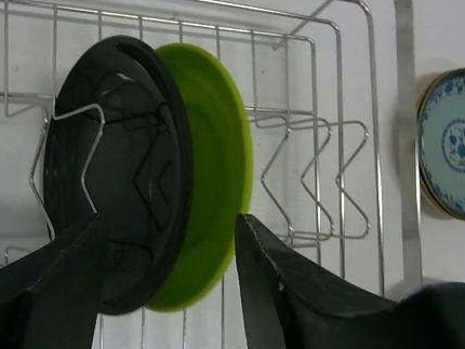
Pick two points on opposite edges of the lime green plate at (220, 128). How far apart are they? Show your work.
Actual span ≈ 12.0 cm
Opposite edges: (197, 301), (206, 51)
Span in the image = √((206 − 197)² + (301 − 51)²) = 250 px
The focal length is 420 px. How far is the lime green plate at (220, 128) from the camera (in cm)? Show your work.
Distance from the camera = focal length × actual span ÷ span in the image = 420 × 12.0 ÷ 250 = 20.2 cm
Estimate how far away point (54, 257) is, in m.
0.10
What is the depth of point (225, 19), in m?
0.34
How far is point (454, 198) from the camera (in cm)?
39.5
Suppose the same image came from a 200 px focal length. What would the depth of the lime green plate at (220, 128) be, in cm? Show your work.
Distance from the camera = focal length × actual span ÷ span in the image = 200 × 12.0 ÷ 250 = 9.6 cm
